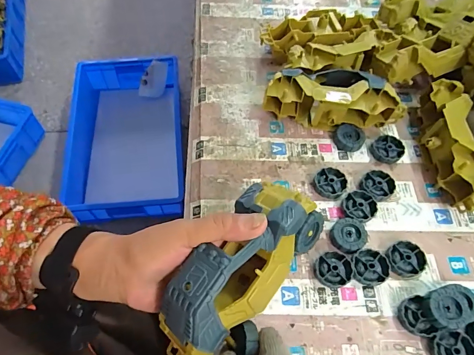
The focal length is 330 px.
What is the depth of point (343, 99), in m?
0.418
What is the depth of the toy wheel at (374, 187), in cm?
41.3
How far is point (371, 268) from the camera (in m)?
0.360
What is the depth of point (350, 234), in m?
0.372
